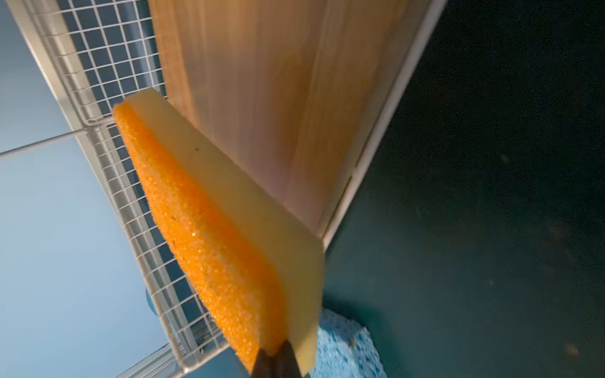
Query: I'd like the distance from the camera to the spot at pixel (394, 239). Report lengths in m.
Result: 0.119
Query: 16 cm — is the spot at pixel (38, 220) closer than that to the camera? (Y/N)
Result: N.
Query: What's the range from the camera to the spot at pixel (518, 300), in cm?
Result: 9.0
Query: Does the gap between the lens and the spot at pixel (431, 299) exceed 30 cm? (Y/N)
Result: N.
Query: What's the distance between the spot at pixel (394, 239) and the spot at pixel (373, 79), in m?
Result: 0.058
